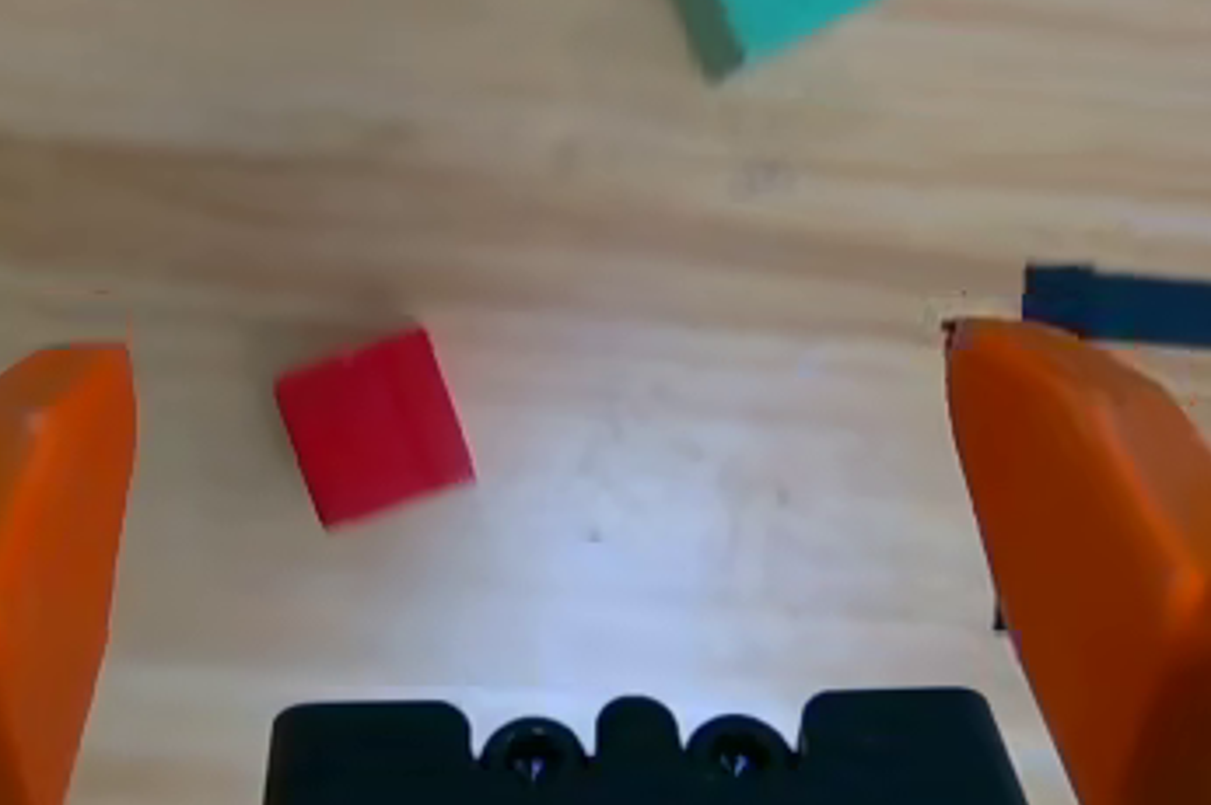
> How wide is the red cube, for grasping purposes in metres?
0.039
> distance camera the red cube
I need it in metres.
0.333
